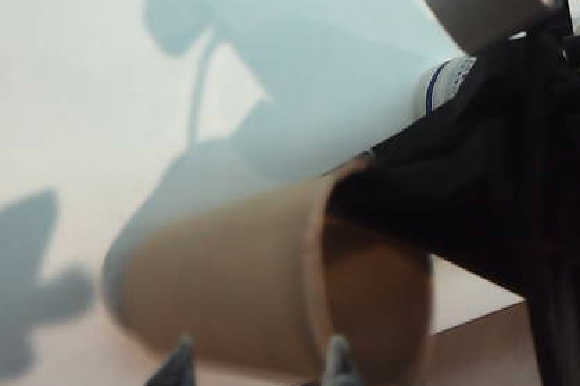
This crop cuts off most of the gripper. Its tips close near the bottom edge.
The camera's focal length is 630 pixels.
left shift needed to align gripper with the plain brown kraft paper cup? True or false?

false

How far in the gripper's pointing direction does the plain brown kraft paper cup lie beyond the fingertips? Use cm.

Approximately 9.5cm.

